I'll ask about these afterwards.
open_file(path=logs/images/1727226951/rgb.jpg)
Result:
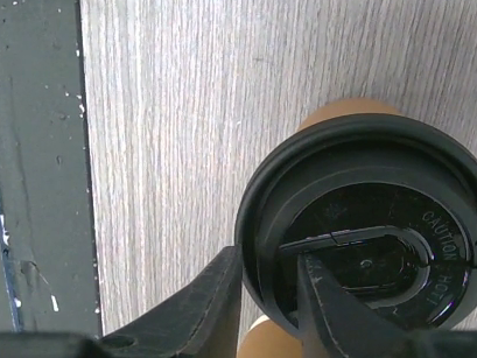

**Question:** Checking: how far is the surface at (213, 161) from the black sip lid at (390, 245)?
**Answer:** 13.3 centimeters.

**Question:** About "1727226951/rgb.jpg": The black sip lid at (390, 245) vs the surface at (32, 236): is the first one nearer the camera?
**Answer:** Yes.

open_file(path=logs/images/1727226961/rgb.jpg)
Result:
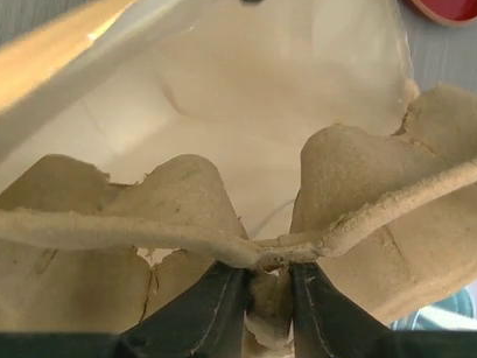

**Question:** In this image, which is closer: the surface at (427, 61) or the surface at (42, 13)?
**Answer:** The surface at (42, 13).

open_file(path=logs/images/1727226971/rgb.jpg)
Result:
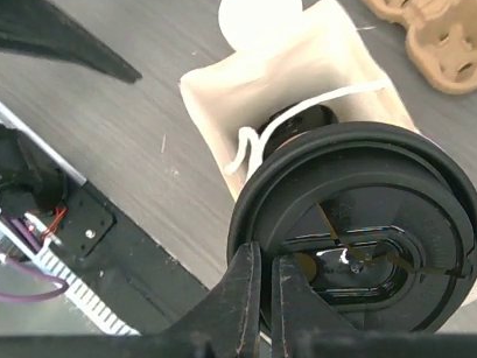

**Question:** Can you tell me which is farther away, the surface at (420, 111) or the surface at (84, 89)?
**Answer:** The surface at (84, 89).

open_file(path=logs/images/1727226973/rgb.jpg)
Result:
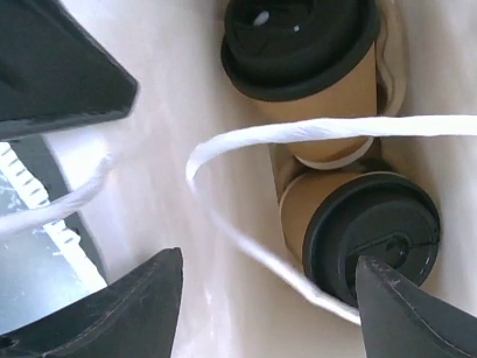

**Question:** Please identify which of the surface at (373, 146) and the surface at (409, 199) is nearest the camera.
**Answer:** The surface at (409, 199).

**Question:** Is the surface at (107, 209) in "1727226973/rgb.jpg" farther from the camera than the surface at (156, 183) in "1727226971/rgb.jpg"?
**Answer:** No.

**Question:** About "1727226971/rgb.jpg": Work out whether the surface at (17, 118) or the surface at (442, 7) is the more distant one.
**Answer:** The surface at (17, 118).

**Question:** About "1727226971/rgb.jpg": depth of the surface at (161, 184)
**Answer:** 59.5 centimeters.

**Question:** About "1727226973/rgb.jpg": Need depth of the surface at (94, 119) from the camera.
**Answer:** 12.9 centimeters.

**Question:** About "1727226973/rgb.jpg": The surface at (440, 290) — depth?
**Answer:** 26.0 centimeters.

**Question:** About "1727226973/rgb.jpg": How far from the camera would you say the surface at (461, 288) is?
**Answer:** 22.9 centimeters.

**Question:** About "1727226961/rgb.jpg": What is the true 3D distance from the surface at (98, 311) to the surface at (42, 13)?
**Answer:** 30.5 centimeters.

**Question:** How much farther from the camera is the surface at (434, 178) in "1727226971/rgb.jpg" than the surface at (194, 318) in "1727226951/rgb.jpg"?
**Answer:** 5.0 centimeters.

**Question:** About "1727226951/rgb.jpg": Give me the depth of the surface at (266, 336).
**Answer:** 26.1 centimeters.

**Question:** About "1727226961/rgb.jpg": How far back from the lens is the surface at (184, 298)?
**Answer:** 10.0 centimeters.

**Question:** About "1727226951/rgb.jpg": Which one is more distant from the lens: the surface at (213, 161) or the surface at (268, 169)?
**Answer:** The surface at (213, 161).

